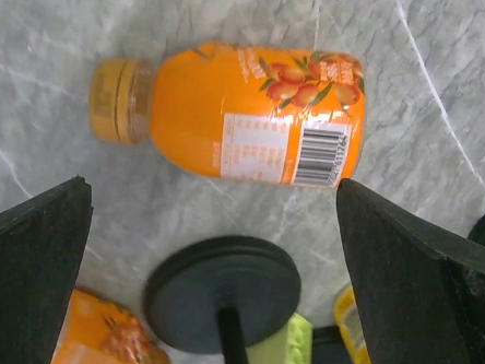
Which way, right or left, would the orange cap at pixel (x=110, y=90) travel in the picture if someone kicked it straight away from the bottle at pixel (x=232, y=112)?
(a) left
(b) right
a
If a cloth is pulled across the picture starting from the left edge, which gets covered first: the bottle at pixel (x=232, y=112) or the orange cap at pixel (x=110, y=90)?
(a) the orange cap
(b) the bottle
a
